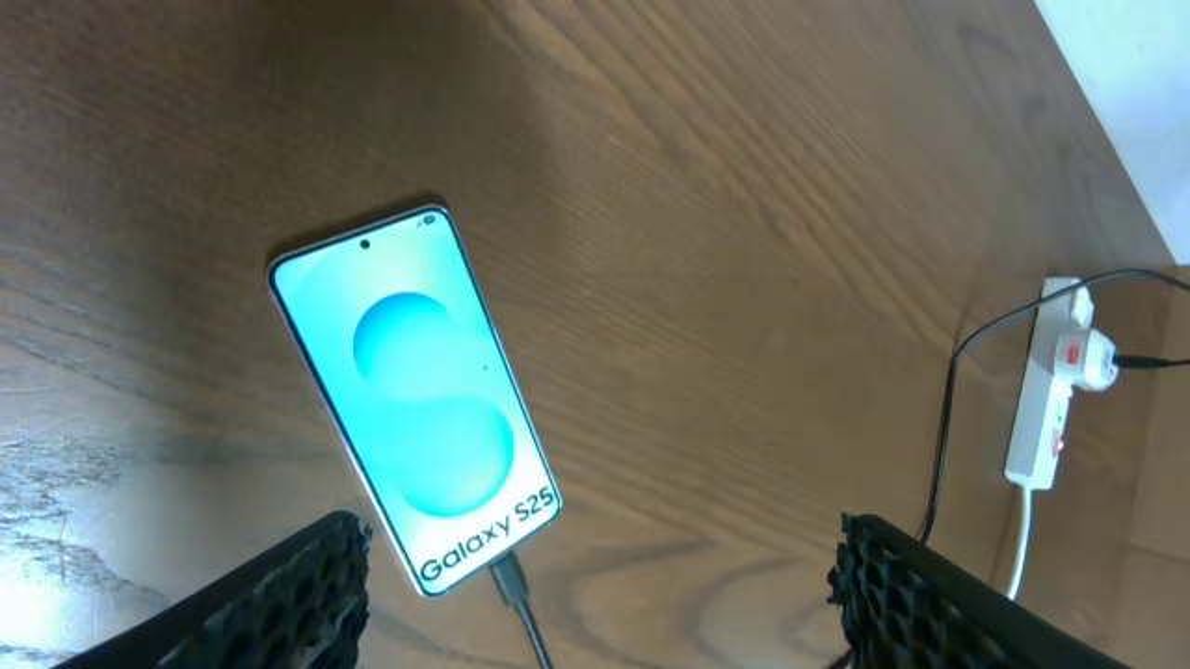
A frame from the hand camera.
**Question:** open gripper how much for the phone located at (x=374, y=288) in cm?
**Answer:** Approx. 6.9 centimetres.

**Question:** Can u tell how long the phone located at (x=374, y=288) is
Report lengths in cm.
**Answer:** Approx. 14.4 centimetres.

